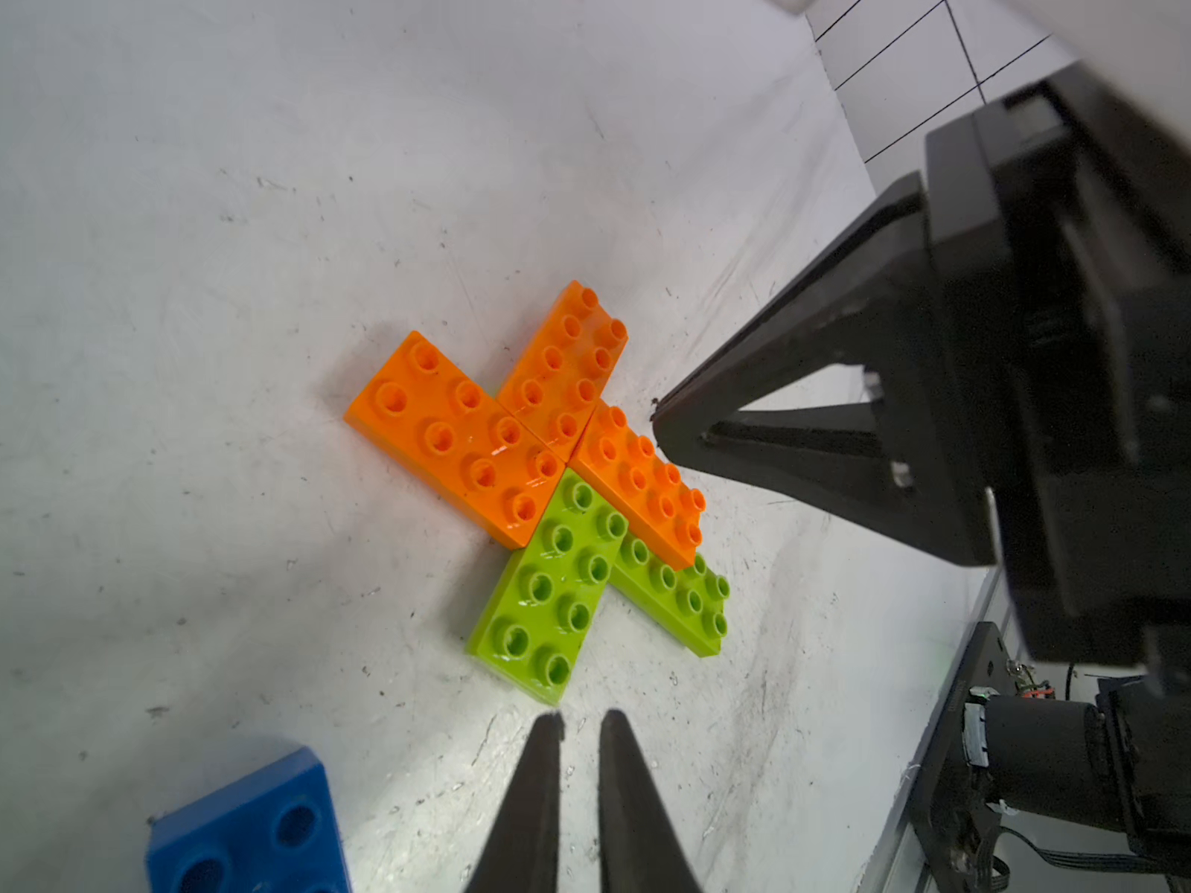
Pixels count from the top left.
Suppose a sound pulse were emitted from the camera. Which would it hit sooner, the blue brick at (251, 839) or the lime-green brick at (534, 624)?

the blue brick

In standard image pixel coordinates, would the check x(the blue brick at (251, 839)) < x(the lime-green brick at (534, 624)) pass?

yes

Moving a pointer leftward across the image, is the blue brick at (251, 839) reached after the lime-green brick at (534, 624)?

yes

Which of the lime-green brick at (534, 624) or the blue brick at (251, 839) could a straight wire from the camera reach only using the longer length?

the lime-green brick

